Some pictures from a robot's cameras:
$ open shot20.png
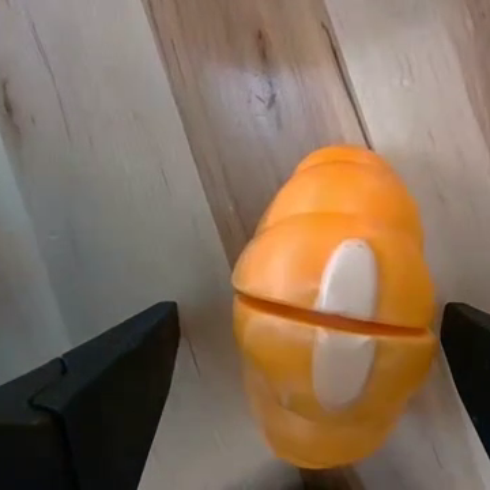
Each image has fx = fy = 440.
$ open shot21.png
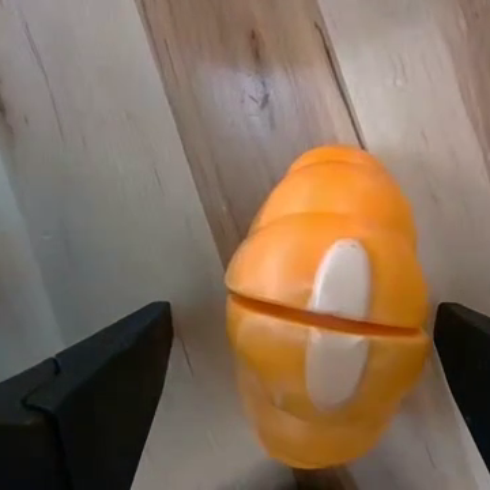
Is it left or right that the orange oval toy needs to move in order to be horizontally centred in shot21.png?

left

